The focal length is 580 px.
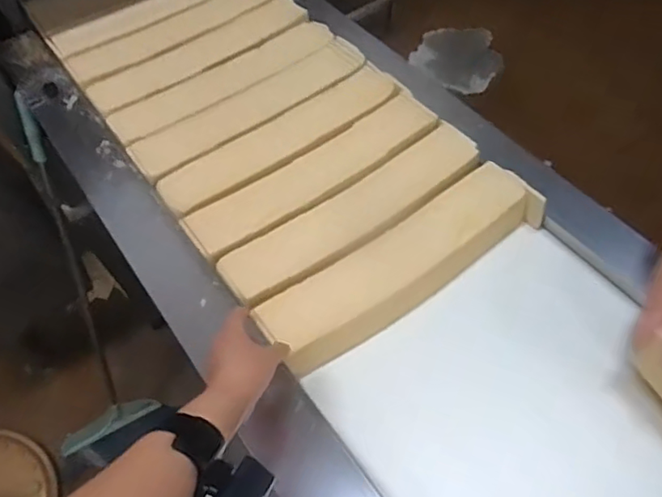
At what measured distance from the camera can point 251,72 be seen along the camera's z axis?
37.23 inches

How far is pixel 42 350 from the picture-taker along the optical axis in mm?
1751

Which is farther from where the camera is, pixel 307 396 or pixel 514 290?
pixel 514 290

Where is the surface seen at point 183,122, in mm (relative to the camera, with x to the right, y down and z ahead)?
(-210, -180, 881)

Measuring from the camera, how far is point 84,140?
94.7 centimetres

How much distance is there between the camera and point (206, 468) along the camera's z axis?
1.378ft

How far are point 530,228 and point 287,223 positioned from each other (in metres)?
0.317

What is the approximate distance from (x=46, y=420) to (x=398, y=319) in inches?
48.09

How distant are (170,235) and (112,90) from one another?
0.992 feet

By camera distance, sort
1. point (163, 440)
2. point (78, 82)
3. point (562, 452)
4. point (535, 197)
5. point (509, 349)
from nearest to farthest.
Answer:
point (163, 440) → point (562, 452) → point (509, 349) → point (535, 197) → point (78, 82)

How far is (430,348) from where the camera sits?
666 mm

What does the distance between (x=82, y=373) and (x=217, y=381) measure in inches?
47.65

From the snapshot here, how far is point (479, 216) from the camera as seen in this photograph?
696 mm

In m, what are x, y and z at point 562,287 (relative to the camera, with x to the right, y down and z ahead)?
(0.286, 0.049, 0.683)

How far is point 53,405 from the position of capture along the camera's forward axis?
1537 millimetres

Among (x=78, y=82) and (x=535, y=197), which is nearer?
(x=535, y=197)

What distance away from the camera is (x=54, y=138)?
1006 mm

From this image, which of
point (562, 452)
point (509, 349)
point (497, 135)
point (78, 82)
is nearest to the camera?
point (562, 452)

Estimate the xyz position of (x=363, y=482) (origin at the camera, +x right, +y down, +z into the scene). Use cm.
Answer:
(3.5, 24.2, 57.8)

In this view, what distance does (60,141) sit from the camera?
99.1 cm

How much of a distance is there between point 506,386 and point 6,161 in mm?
1348

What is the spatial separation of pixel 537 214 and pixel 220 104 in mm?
492

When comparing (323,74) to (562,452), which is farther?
(323,74)
